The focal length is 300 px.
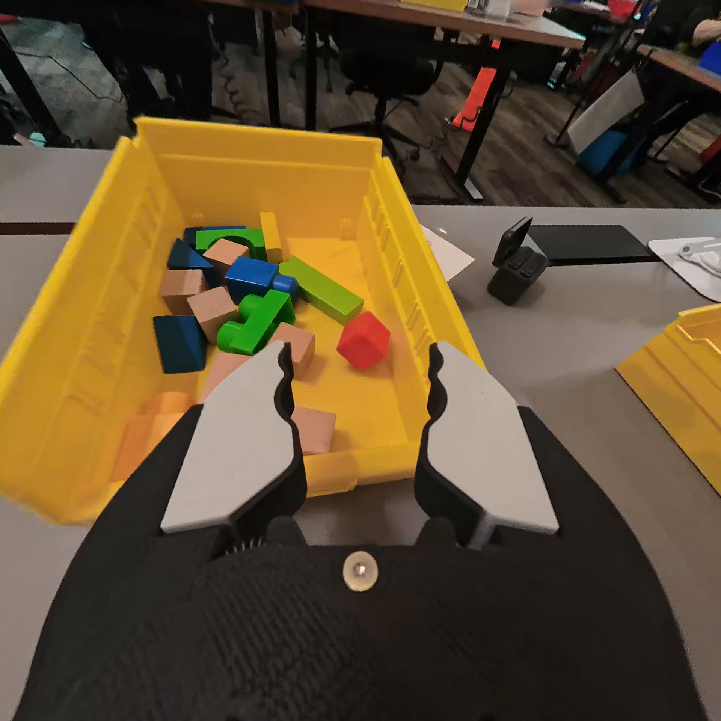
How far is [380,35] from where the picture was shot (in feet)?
3.879

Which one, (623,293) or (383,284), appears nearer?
(383,284)

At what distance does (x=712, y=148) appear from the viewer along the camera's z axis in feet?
9.251

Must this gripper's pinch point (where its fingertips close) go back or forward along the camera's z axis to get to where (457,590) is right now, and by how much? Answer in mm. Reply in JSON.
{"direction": "back", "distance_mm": 97}

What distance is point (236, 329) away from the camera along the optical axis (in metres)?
0.233

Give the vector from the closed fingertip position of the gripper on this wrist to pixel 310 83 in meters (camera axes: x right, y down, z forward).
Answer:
(-0.244, -1.336, 1.324)

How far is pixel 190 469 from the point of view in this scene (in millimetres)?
71

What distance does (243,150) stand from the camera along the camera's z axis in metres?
0.273

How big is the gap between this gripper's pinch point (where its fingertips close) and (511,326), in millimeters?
354

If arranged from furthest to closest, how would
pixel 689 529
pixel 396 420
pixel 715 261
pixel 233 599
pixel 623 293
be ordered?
pixel 715 261, pixel 623 293, pixel 689 529, pixel 396 420, pixel 233 599

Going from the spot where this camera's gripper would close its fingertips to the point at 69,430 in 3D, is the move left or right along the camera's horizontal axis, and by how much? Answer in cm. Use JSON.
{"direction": "left", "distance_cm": 13.8}

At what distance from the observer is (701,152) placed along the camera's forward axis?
3.184 meters

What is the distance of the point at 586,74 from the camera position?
362.8 centimetres

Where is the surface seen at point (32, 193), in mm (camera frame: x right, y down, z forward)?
(-357, -182, 329)

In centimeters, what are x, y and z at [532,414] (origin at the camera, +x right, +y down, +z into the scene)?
(5.0, 1.5, 8.7)

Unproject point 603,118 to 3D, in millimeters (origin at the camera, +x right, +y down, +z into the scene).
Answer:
(1784, -1776, 2219)

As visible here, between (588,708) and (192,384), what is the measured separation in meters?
0.255

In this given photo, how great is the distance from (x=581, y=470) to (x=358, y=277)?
28.7cm

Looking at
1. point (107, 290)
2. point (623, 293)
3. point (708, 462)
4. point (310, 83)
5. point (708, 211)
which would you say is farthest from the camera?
point (310, 83)

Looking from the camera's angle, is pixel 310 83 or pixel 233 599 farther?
pixel 310 83

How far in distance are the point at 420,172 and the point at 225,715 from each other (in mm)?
2470

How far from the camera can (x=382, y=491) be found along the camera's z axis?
21.5cm

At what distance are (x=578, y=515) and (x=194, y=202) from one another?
1.204 feet

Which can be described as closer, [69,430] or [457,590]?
[457,590]

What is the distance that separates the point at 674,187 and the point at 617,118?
0.978 meters

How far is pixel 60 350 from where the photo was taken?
14.4 centimetres

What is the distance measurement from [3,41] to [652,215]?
7.612 ft
